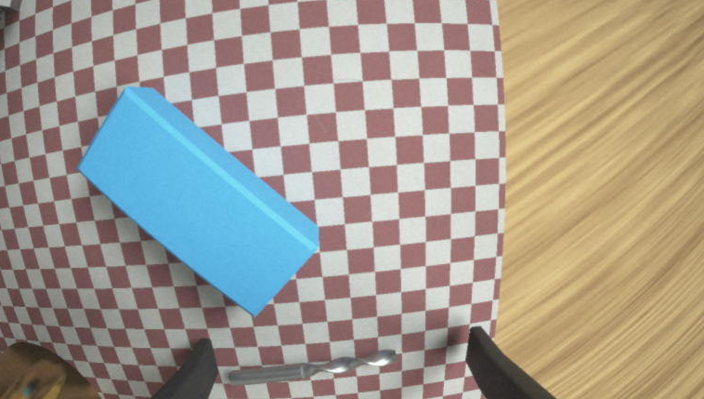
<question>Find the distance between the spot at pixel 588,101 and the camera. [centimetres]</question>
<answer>11.6 centimetres</answer>
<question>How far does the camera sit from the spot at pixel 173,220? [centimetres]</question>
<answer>9.2 centimetres</answer>
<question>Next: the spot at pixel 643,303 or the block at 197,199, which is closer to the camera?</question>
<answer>the block at 197,199</answer>
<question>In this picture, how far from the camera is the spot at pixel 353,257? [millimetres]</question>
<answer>121 millimetres</answer>
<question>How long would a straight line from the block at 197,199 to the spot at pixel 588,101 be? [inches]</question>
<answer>5.1 inches</answer>
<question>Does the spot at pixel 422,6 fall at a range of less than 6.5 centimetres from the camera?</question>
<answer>nope</answer>
